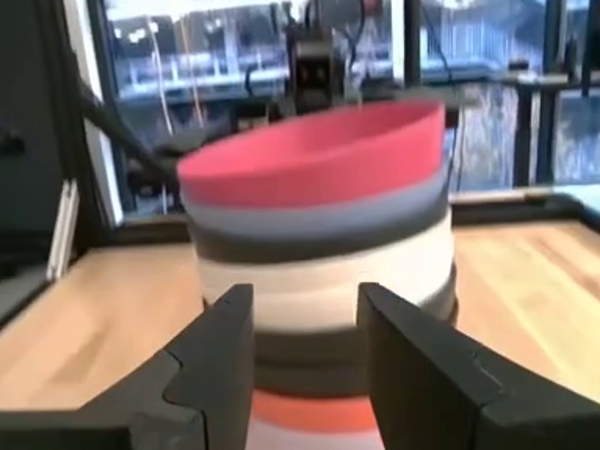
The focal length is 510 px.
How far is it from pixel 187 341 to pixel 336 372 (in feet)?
0.63

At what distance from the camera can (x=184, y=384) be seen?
0.205 ft

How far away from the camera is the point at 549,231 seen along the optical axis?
73.4cm

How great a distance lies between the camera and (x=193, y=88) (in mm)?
3724

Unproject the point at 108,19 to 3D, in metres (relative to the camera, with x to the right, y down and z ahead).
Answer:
(-1.406, -1.509, 3.592)

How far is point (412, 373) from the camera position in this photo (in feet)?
0.26

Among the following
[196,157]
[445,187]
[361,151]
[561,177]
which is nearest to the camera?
[361,151]

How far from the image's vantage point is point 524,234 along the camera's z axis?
734mm

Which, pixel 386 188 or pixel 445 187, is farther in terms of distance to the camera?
pixel 445 187

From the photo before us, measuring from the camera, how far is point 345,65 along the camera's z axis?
0.59 metres

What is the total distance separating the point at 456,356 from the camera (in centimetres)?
7.3

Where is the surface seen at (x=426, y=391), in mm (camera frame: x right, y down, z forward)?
(18, 23, 73)

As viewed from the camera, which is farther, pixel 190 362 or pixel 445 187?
pixel 445 187

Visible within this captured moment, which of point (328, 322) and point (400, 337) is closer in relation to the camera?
point (400, 337)

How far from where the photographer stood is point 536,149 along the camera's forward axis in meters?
3.09

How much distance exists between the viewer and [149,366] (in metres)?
0.07

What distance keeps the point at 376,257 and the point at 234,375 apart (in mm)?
169

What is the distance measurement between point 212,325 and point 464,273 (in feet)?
1.89

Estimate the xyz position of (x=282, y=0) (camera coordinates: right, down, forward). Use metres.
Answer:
(-0.127, -1.591, 3.567)

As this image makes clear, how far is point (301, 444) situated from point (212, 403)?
235 millimetres

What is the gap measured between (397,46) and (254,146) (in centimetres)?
132.1

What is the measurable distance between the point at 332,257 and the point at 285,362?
0.06 m

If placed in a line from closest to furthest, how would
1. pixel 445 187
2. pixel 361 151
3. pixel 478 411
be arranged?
pixel 478 411 → pixel 361 151 → pixel 445 187
